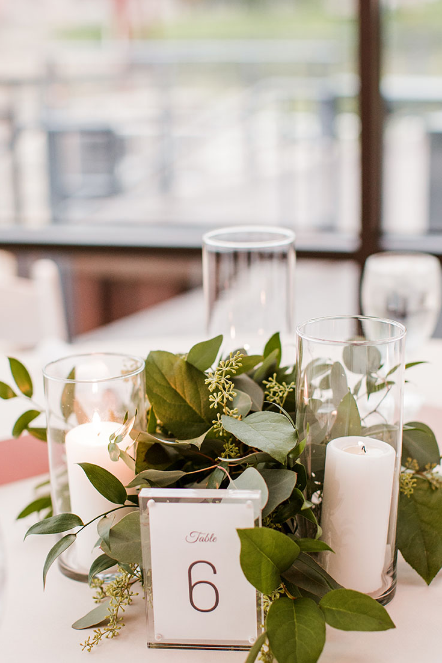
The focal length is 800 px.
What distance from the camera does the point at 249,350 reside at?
3.18 feet

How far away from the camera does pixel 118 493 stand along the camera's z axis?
0.66 m

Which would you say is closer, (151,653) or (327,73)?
(151,653)

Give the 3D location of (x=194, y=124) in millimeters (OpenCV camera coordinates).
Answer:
(-104, -816, 3136)

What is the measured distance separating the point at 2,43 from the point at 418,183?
6.14ft

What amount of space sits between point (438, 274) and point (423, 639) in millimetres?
696

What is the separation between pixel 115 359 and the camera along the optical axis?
31.4 inches

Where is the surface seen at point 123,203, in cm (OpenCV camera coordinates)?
(-39, -51, 318)

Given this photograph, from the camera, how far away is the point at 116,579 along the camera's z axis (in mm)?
665

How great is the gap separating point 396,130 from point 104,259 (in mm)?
1061

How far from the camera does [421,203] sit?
2515 mm

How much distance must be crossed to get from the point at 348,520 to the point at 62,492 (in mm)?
276

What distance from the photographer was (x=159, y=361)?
73 centimetres

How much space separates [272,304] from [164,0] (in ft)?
7.66

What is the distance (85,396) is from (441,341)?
3.06 feet

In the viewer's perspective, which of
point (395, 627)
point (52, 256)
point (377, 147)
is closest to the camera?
point (395, 627)

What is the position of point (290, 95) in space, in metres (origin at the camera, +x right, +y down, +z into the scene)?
(0.26, -0.88, 2.97)

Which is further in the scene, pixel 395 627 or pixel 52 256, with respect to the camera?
pixel 52 256

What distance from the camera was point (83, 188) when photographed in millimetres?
3164

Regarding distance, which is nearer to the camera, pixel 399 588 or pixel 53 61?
pixel 399 588

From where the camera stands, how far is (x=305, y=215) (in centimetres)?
290

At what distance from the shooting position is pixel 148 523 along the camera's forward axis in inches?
23.9

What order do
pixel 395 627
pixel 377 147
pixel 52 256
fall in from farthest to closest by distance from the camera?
pixel 52 256 → pixel 377 147 → pixel 395 627
